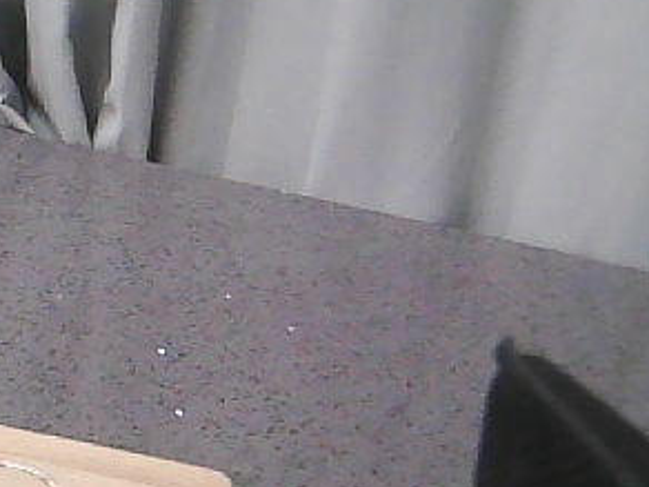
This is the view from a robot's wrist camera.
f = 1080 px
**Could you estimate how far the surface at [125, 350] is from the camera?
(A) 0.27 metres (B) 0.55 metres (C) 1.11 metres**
(B) 0.55 metres

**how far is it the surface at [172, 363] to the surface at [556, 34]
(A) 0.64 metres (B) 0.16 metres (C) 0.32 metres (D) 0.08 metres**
(C) 0.32 metres

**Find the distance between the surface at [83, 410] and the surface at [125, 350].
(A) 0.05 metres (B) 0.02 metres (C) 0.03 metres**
(A) 0.05 metres

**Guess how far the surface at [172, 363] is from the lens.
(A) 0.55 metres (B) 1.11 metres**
(A) 0.55 metres

